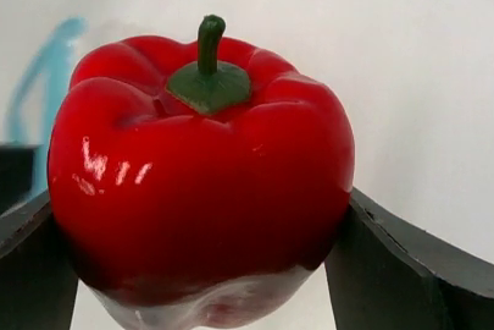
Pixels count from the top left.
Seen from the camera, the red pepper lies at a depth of 95 mm.
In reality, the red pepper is 71 mm wide.
